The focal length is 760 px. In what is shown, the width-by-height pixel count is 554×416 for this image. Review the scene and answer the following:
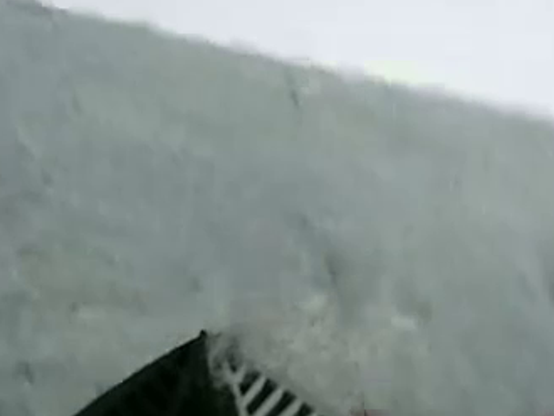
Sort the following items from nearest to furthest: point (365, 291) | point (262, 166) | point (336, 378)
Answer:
point (336, 378) < point (365, 291) < point (262, 166)

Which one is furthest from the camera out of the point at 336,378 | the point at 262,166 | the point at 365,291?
the point at 262,166

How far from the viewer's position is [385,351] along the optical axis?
0.283 m

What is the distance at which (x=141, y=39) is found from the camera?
419mm

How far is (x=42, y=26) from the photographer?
1.301ft

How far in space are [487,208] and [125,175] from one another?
0.186 meters

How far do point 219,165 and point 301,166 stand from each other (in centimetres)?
4.3

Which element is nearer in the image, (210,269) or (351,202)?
(210,269)

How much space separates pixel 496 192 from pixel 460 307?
0.108 m

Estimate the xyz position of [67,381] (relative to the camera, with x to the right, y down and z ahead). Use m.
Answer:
(-0.065, 0.054, 0.230)

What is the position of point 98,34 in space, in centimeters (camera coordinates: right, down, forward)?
(-9.5, -9.2, 40.7)

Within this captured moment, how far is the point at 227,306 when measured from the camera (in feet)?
0.908

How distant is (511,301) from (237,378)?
238mm

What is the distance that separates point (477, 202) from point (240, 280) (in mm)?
159

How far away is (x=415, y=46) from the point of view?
1.504 ft

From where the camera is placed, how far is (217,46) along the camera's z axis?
0.440m

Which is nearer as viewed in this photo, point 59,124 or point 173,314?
point 173,314

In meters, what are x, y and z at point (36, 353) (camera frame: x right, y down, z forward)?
(-0.076, 0.046, 0.235)

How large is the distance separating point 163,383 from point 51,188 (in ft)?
0.641

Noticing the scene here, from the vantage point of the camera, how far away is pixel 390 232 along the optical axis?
347 mm

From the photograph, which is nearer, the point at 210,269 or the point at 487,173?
the point at 210,269

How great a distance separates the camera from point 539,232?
0.387 metres

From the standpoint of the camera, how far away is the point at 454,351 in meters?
0.296
